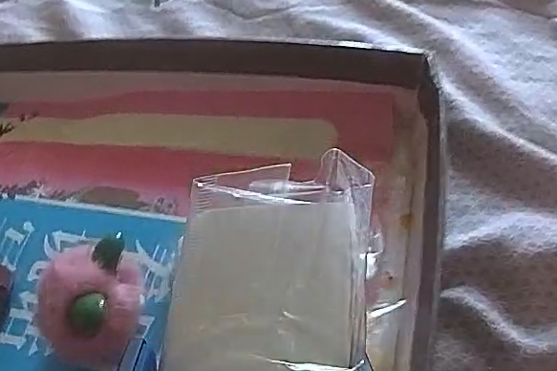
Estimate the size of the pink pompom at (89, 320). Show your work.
True span ≈ 3.9 cm
Endpoints: (89, 248), (89, 366)
Apparent span = 366 - 248 = 118 px
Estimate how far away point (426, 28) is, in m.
0.293
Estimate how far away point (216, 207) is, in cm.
12.7
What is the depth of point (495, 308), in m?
0.181
